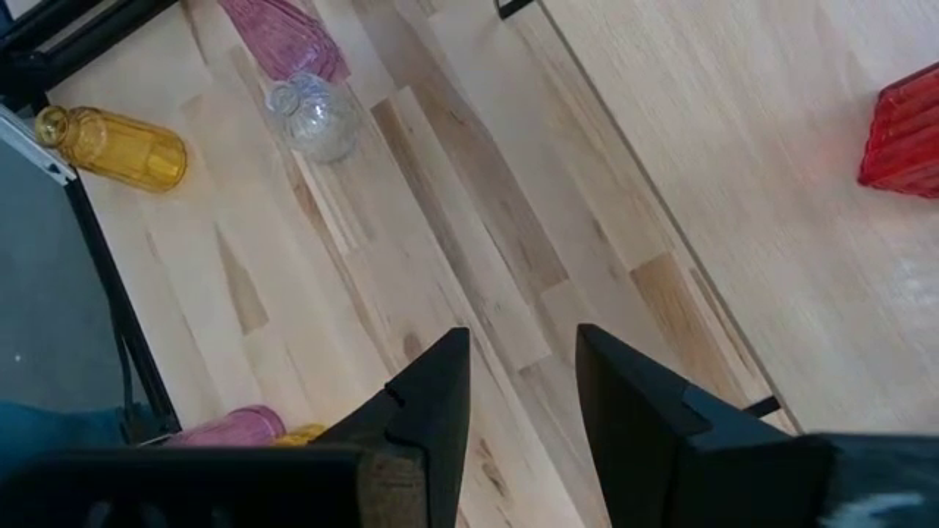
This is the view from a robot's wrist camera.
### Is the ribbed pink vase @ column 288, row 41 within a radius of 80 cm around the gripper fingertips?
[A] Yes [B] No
[A] Yes

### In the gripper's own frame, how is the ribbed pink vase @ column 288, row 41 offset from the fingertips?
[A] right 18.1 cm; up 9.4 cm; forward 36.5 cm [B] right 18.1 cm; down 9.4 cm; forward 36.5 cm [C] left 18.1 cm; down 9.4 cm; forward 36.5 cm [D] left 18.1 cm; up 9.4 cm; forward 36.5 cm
[D] left 18.1 cm; up 9.4 cm; forward 36.5 cm

